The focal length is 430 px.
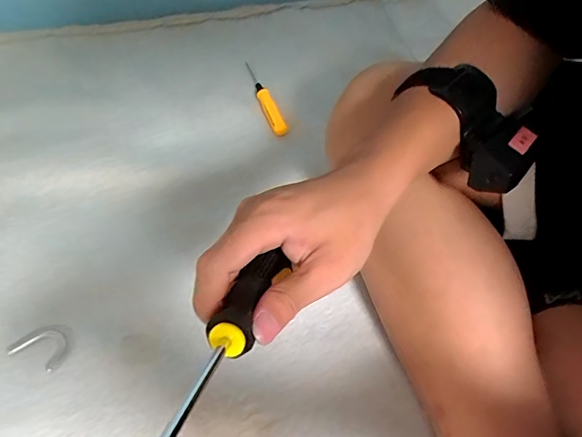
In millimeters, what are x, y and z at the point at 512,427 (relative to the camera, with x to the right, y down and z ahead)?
(147, 138, 286)

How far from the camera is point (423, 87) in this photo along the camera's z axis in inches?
12.07

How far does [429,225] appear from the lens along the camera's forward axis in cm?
32.8

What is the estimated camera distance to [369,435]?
0.33 meters

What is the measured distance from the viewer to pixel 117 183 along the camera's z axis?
0.46 metres

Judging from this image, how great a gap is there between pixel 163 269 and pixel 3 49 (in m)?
0.40

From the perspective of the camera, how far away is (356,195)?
24.4 centimetres

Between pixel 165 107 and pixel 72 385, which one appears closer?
pixel 72 385

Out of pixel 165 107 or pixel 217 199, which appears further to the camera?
pixel 165 107

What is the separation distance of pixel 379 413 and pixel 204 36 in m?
0.49

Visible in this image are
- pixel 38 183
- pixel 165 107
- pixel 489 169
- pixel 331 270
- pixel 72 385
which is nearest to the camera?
pixel 331 270

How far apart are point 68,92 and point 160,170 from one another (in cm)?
17.3

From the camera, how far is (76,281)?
0.39 metres

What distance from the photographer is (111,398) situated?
33.4 centimetres

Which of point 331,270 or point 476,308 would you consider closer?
point 331,270

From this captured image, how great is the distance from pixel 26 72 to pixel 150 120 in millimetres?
173

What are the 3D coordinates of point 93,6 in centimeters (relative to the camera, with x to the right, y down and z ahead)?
(-28.7, -30.8, 63.0)

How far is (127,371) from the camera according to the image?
13.64 inches

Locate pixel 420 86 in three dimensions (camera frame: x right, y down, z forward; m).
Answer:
(0.092, -0.094, 0.308)

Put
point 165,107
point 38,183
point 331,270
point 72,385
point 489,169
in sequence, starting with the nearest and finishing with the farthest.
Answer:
1. point 331,270
2. point 489,169
3. point 72,385
4. point 38,183
5. point 165,107

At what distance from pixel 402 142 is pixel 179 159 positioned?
0.28 meters

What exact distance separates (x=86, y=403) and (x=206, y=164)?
0.25 metres

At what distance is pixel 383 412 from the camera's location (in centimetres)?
33.7
